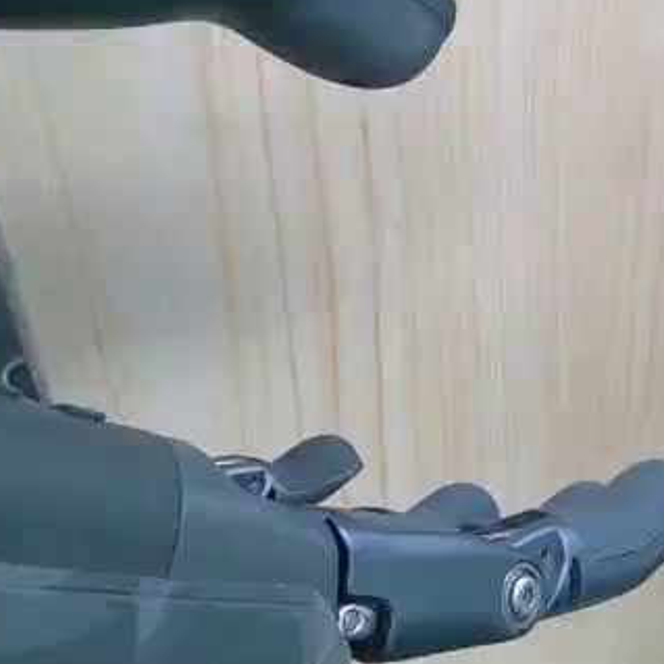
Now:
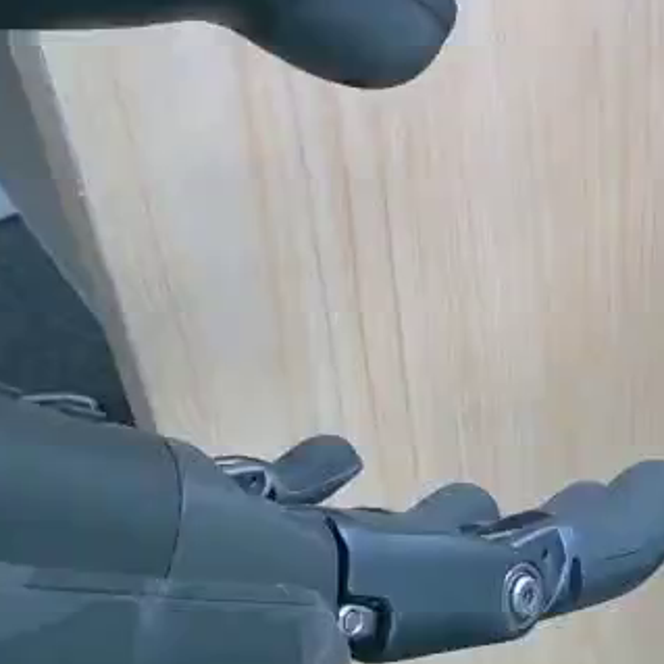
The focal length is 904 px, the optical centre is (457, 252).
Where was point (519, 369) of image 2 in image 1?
[517, 462]
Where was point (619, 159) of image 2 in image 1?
[656, 248]
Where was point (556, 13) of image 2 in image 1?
[599, 97]
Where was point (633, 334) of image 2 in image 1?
[653, 425]
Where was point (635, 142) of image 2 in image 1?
out of view
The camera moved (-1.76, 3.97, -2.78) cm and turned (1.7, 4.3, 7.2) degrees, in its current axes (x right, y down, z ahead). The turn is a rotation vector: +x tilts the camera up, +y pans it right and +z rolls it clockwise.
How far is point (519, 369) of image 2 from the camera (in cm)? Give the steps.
Match in image 1: (517, 462)
Lens distortion: small
Corrected for the turn = (517, 462) rotated by (-1.7, -4.3, -7.2) degrees = (477, 485)
Shift in y = 485 - 369 = 116 px
Pixels from centre = 485 - 252 = 233 px
Depth = (focal length * move down - pixels from centre * move ahead) / shift = (904 * 3.97 - 233 * (-2.78)) / 116 = (3588.88 - (-647.74)) / 116 = 4236.62 / 116 = 36.5 cm
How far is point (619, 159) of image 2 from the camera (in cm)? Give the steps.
Match in image 1: (656, 248)
Lens distortion: small
Corrected for the turn = (656, 248) rotated by (-1.7, -4.3, -7.2) degrees = (586, 254)
Shift in y = 254 - 159 = 95 px
Pixels from centre = 254 - 252 = 2 px
Depth = (focal length * move down - pixels from centre * move ahead) / shift = (904 * 3.97 - 2 * (-2.78)) / 95 = (3588.88 - (-5.56)) / 95 = 3594.44 / 95 = 37.8 cm
